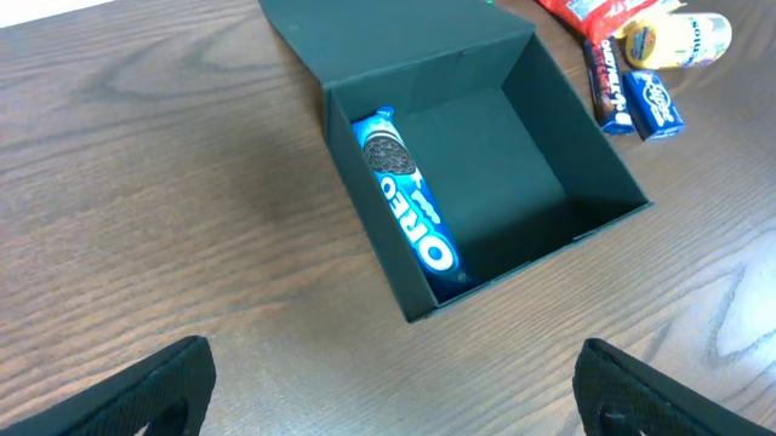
Q1. Need the left-right offset of the box at x=445, y=59 wrt the fingertips. Use a full sentence.
A1. The horizontal offset in the image from the tool tip to the box at x=445, y=59 is 1.8 inches to the right.

Q2. Gripper vs the box at x=445, y=59 in the camera picture: move up or move down to point straight at it? Use a full sentence.
A2. Per the wrist feed, pointing the jaws at the box at x=445, y=59 needs a move up.

Q3. how much distance between gripper fingers and the blue Oreo biscuit packet at x=658, y=120
Use a full sentence.
A3. The blue Oreo biscuit packet at x=658, y=120 lies roughly 17.3 inches from the fingertips.

Q4. How far in front of the end effector tip, along its axis, is the box at x=445, y=59? Use a full sentence.
A4. The approach-axis offset between the TCP and the box at x=445, y=59 is 11.5 inches.

